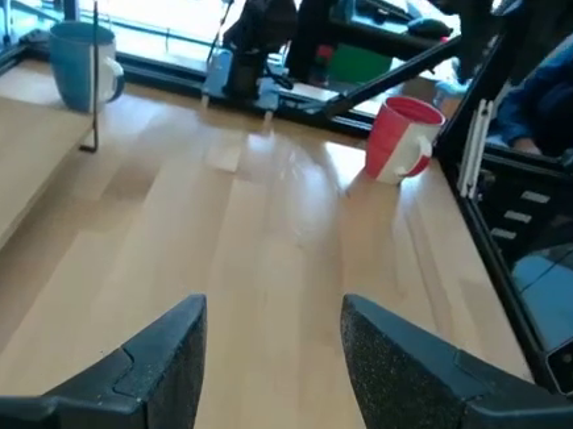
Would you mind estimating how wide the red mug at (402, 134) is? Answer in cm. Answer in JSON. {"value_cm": 9.4}
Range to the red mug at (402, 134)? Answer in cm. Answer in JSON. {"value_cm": 56.4}
